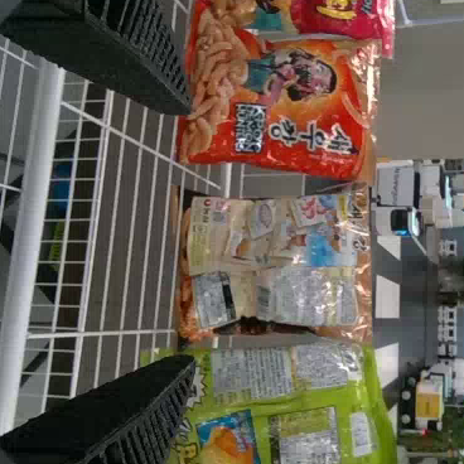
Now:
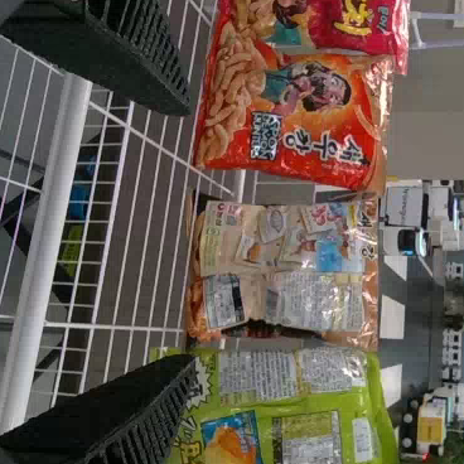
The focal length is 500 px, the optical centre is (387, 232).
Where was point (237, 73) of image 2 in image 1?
[218, 63]
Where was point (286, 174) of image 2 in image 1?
[273, 166]
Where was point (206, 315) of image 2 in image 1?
[196, 315]
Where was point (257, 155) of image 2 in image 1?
[243, 148]
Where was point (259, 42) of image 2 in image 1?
[239, 29]
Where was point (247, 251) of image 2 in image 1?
[236, 248]
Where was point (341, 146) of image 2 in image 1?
[328, 136]
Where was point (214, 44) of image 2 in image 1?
[193, 33]
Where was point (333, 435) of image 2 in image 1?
[330, 431]
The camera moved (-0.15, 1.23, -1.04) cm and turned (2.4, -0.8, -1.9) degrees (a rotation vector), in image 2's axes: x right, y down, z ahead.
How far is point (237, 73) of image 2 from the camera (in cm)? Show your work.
In image 1: (218, 63)
Lens distortion: small
Corrected for the turn = (218, 63) rotated by (-2.4, 0.8, 1.9) degrees = (233, 81)
Shift in y = 81 − 73 = 8 px, too small to triangulate
Depth by eye ≈ 51.5 cm
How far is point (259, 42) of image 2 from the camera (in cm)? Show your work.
In image 1: (239, 29)
Lens distortion: small
Corrected for the turn = (239, 29) rotated by (-2.4, 0.8, 1.9) degrees = (255, 49)
Shift in y = 49 − 42 = 7 px, too small to triangulate
Depth by eye ≈ 55.3 cm
